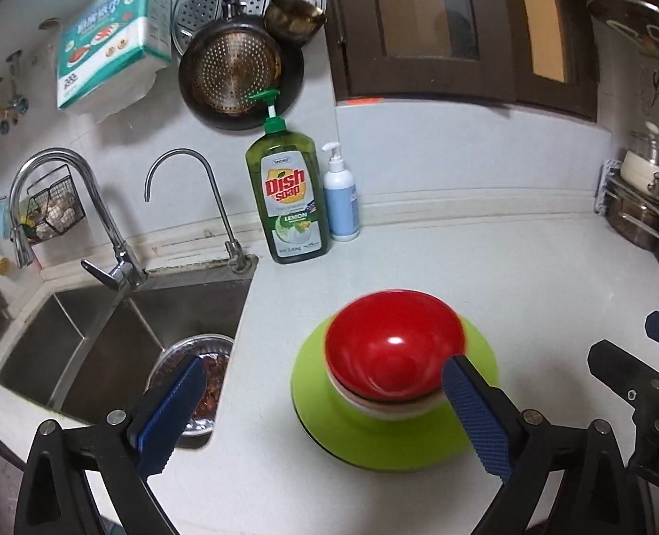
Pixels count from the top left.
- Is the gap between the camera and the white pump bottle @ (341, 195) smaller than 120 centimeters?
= Yes
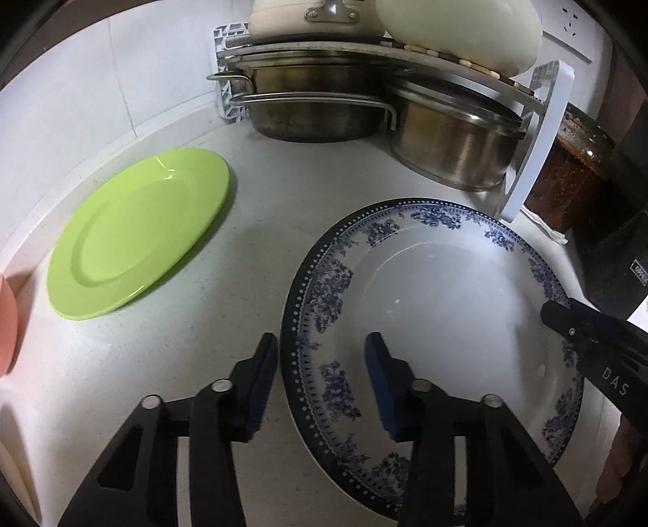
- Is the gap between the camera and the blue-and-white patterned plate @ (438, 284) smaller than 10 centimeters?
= No
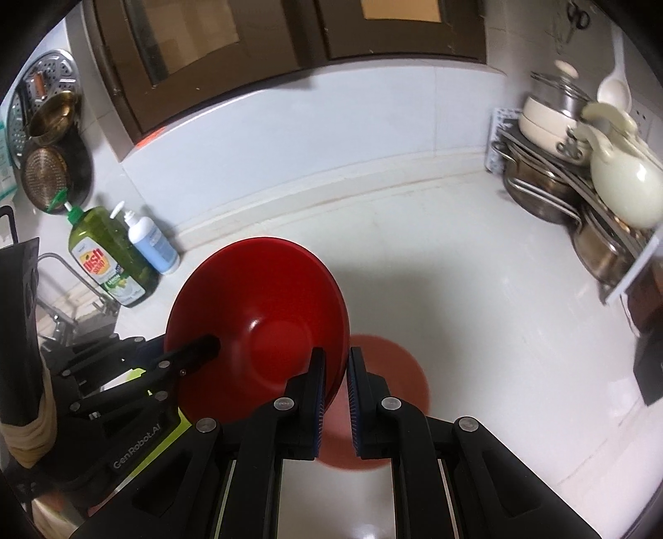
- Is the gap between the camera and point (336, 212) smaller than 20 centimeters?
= No
